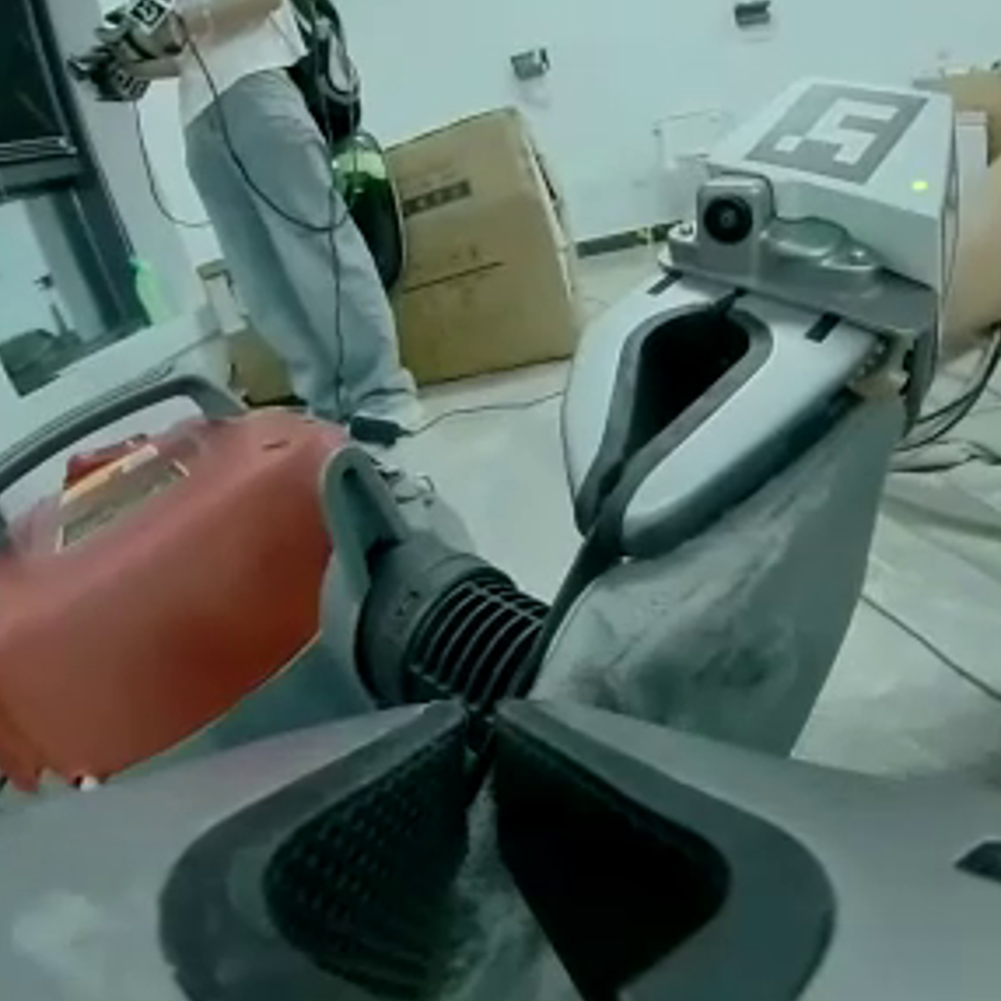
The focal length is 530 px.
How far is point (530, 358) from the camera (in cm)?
147.4
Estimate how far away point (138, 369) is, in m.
1.350
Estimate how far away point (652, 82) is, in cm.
221.0
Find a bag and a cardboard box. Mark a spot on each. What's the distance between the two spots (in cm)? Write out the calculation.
Bag: at (757, 565), depth ~ 12.7 cm
Cardboard box: at (488, 236), depth ~ 128.7 cm
Difference across the image ~ 57.0 cm
Depth difference = 128.7 - 12.7 = 116.0 cm
Total distance = sqrt(difference across the image**2 + depth difference**2) = sqrt(57.0**2 + 116.0**2) = 129.2 cm
